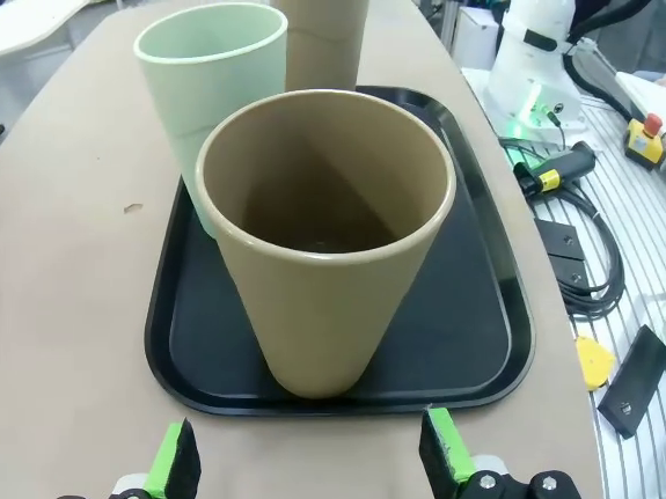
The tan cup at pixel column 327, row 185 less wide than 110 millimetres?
yes
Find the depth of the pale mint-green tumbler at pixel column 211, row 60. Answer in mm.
178 millimetres
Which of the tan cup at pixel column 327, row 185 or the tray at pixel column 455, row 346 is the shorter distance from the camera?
the tan cup
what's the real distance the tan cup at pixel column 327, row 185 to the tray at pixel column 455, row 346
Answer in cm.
14.8 centimetres
